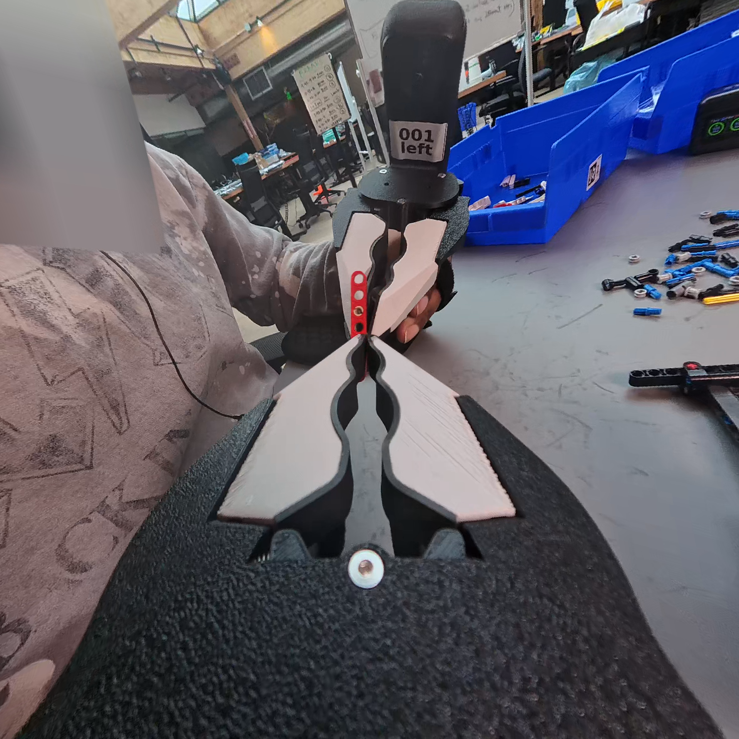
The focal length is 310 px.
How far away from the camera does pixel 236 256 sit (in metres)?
0.394

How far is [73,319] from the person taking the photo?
20.2 centimetres

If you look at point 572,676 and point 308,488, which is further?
point 308,488

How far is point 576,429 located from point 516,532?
165 mm

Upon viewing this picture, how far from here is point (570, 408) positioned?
0.670 feet

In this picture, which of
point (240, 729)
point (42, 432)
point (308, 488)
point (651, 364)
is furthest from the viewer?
point (651, 364)

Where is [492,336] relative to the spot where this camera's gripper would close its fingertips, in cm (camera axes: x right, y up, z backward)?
(11.3, 1.5, -13.2)

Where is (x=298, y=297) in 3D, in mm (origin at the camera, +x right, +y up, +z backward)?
(-93, 95, -410)

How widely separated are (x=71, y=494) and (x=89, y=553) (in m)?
0.037

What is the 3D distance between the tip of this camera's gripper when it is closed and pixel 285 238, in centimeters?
37.9

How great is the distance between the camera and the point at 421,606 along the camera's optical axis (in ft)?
0.155

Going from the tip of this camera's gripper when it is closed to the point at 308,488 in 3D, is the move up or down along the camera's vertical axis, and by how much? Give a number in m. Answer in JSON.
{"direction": "down", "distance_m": 0.041}

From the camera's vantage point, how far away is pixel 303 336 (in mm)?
382

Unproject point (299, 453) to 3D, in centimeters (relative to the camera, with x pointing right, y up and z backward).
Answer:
(-1.8, -2.1, -7.7)

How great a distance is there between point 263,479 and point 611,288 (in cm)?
32.4

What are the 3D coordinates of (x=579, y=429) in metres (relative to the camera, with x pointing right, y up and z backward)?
(0.130, -0.037, -0.191)

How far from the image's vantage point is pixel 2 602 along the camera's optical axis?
0.158 metres

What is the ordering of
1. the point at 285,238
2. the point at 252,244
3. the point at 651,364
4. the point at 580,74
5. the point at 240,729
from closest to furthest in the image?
the point at 240,729 < the point at 651,364 < the point at 252,244 < the point at 285,238 < the point at 580,74

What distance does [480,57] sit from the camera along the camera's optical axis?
2155mm

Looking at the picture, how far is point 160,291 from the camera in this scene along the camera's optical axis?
0.260 m

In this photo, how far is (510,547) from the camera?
0.059 meters

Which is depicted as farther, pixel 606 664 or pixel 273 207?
pixel 273 207

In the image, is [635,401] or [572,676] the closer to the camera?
[572,676]

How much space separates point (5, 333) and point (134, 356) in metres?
0.065

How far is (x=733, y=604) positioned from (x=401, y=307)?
18.2 cm

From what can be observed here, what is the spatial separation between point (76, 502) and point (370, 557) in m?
0.225

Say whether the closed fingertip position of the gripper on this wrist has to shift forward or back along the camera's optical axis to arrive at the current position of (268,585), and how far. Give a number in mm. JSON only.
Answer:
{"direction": "back", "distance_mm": 103}
